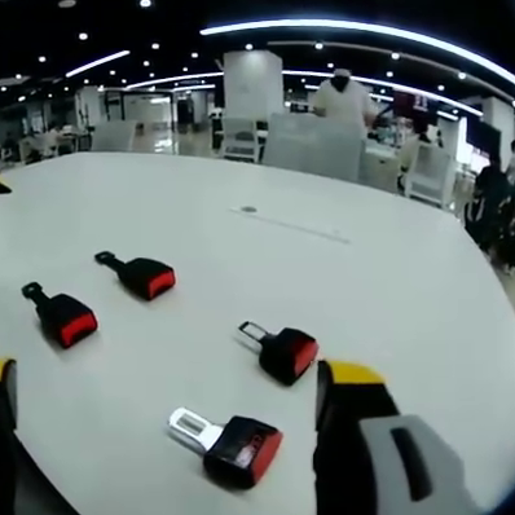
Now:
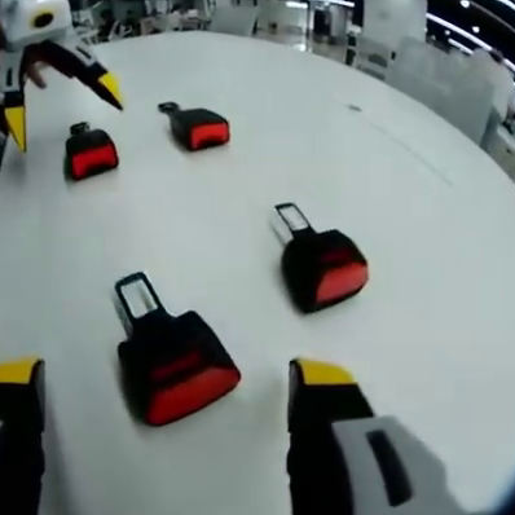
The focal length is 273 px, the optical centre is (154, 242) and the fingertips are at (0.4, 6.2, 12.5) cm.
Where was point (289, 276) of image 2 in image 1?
[269, 369]
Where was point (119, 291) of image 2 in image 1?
[172, 427]
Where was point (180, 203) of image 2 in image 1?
[166, 347]
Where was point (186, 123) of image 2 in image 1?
[140, 278]
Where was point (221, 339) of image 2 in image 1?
[261, 421]
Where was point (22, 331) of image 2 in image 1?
[105, 486]
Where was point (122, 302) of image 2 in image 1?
[179, 432]
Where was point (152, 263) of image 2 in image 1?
[171, 396]
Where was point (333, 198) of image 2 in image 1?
[269, 302]
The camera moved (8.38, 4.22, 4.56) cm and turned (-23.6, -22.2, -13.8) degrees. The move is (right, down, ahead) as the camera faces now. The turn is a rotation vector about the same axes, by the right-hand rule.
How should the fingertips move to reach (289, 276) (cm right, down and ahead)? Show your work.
Match in image 1: (269, 369)
Lens distortion: noticeable, but triangulation still works here
Corrected for the turn = (269, 369) rotated by (23.6, 22.2, 13.8) degrees = (370, 302)
Parallax in x = 370 - 289 = 81 px
Pixels from centre = 370 - 154 = 216 px
Depth = (focal length × move right - pixels from centre × move ahead) / parallax = (273 × 8.38 - 216 × 4.56) / 81 = (2287.74 - 984.96) / 81 = 1302.78 / 81 = 16.1 cm
Right of the camera ≈ 8.8 cm
Down from the camera ≈ 2.2 cm
From the fingertips = (right, down, depth) - fingertips = (8.8, 2.2, 16.1) - (0.4, 6.2, 12.5) = (8.4, -4.0, 3.6) cm
Between the fingers? no
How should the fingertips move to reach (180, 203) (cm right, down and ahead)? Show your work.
Match in image 1: (166, 347)
Lens distortion: small
Corrected for the turn = (166, 347) rotated by (23.6, 22.2, 13.8) degrees = (262, 246)
Parallax in x = 262 - 180 = 82 px
Pixels from centre = 262 - 154 = 108 px
Depth = (focal length × move right - pixels from centre × move ahead) / parallax = (273 × 8.38 - 108 × 4.56) / 82 = (2287.74 - 492.48) / 82 = 1795.26 / 82 = 21.9 cm
Right of the camera = (x - centre x) × depth / focal length = (180 - 154) × 21.9 / 273 = 2.1 cm
Down from the camera = (y - centre y) × depth / focal length = (203 - 242) × 21.9 / 273 = -3.1 cm
From the fingertips = (right, down, depth) - fingertips = (2.1, -3.1, 21.9) - (0.4, 6.2, 12.5) = (1.7, -9.3, 9.4) cm
Between the fingers? no
